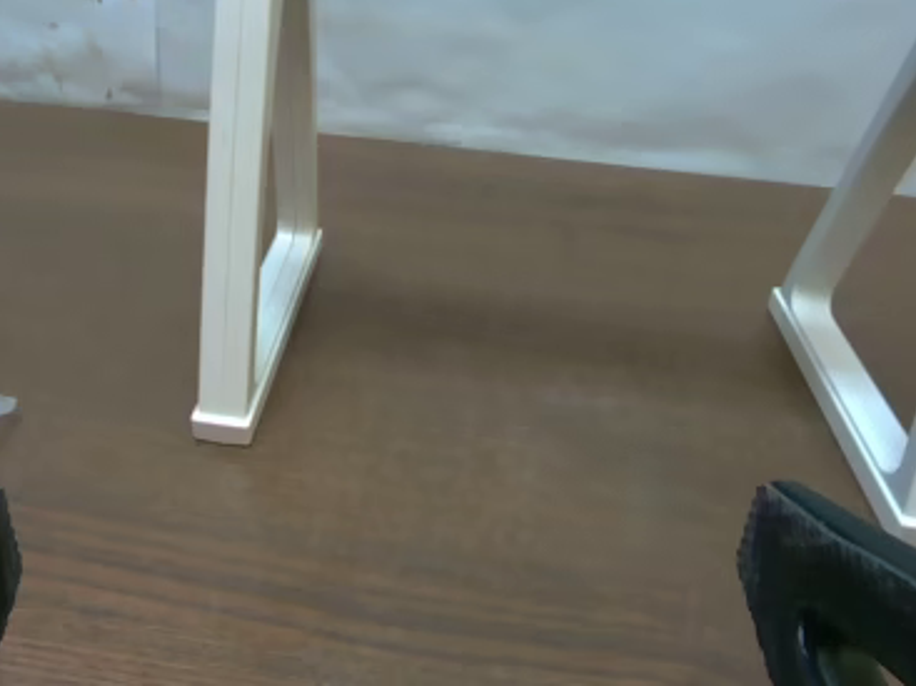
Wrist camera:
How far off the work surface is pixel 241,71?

Its height is 150 millimeters.

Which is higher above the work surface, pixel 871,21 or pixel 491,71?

Pixel 871,21 is higher.

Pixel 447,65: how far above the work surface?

Its height is 60 millimeters.

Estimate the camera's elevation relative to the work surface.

The camera is at 251 millimeters.

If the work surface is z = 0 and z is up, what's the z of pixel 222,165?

Its height is 115 millimeters.

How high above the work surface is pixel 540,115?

Its height is 29 millimeters.

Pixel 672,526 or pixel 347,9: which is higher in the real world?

Pixel 347,9 is higher.

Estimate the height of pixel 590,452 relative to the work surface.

Its height is 0 millimeters.

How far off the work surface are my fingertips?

The drop is 174 millimeters.

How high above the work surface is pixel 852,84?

It's 77 millimeters up.

